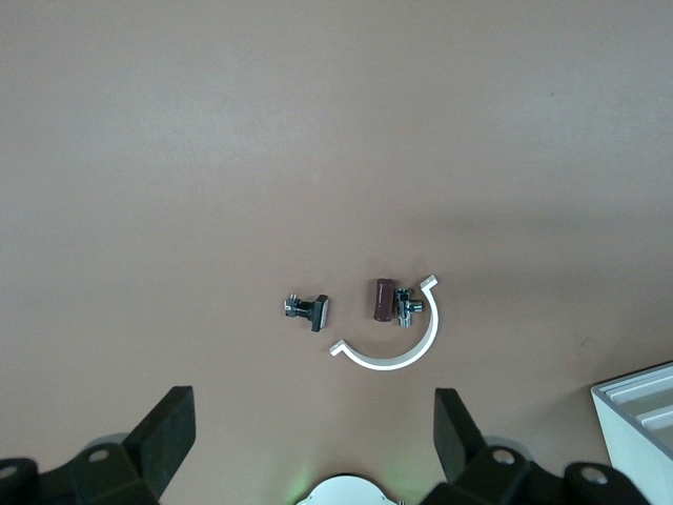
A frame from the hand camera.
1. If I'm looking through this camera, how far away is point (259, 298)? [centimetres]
63.8 cm
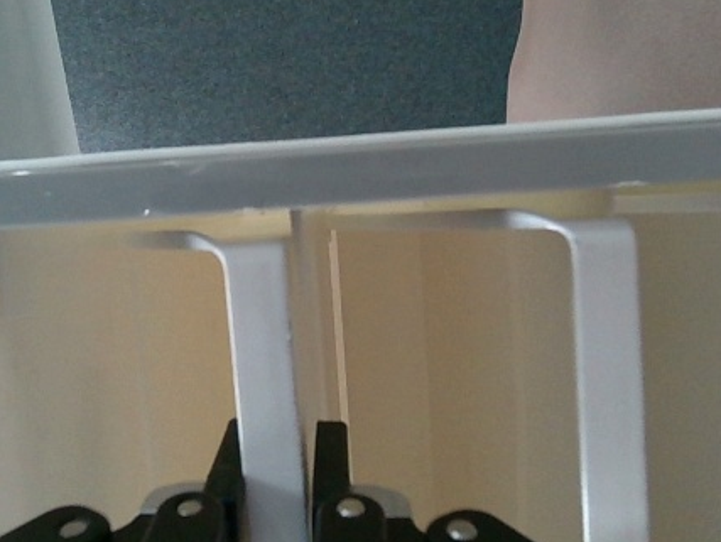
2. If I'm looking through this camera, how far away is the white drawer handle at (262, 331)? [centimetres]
12.6 cm
